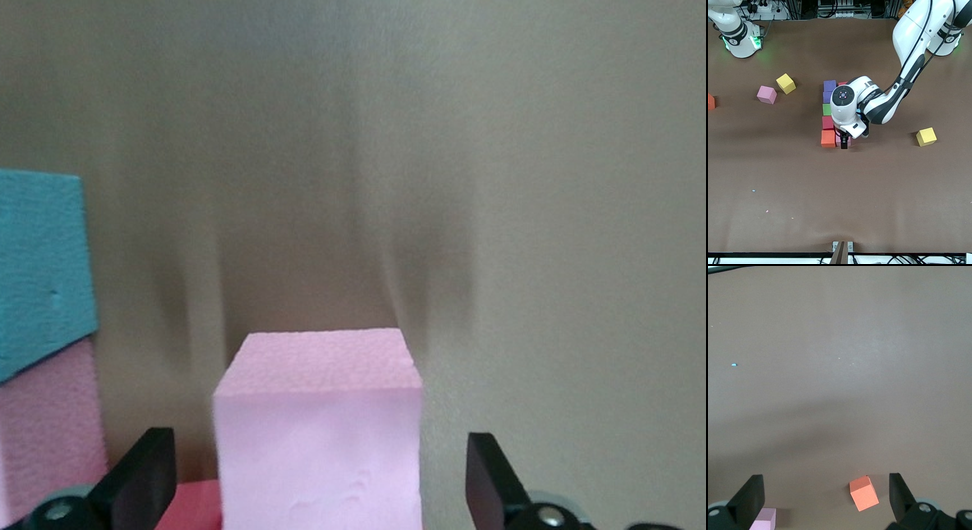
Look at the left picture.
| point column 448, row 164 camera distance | 18.8 centimeters. |
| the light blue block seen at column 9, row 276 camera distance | 14.3 centimeters. |
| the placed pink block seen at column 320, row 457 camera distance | 13.1 centimeters. |
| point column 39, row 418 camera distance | 15.6 centimeters. |
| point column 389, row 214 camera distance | 19.0 centimeters. |
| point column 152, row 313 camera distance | 19.3 centimeters. |
